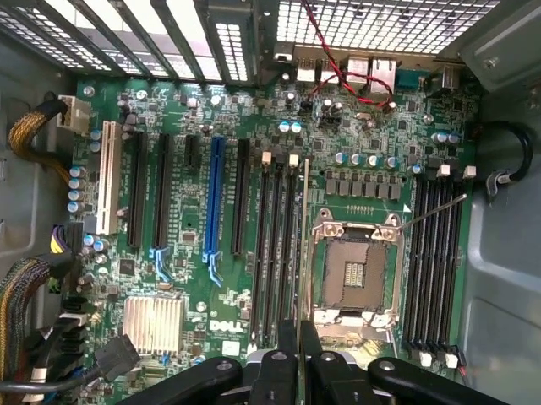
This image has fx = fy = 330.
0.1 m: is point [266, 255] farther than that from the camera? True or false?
true
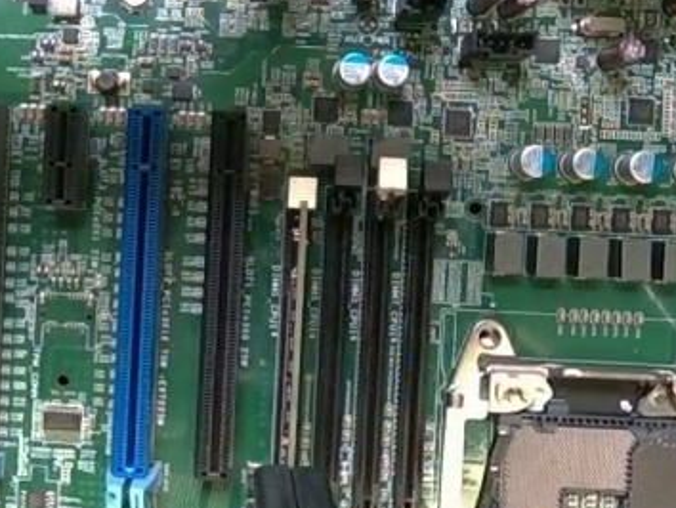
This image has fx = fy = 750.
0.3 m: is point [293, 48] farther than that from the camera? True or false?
false
